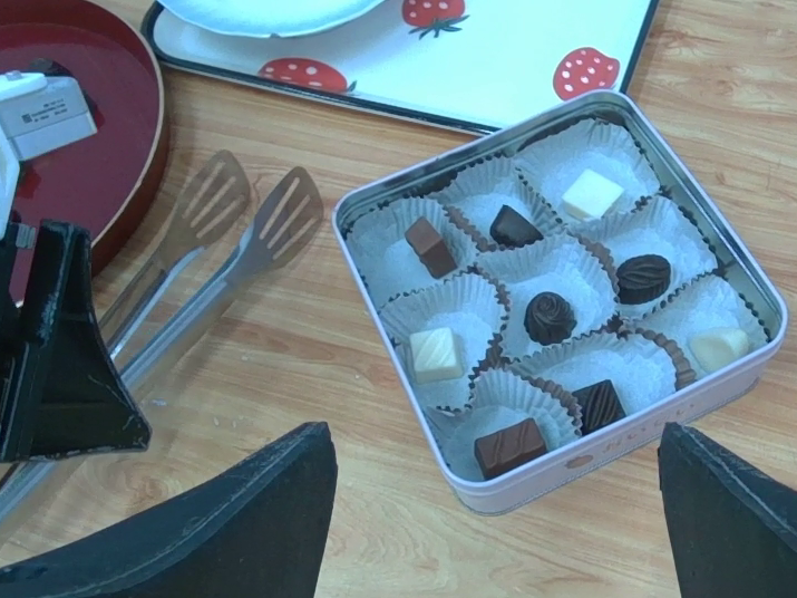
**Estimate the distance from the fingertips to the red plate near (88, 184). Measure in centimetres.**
45 centimetres

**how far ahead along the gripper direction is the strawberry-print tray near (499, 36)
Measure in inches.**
16 inches

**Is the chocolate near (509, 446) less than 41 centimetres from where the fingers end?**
yes

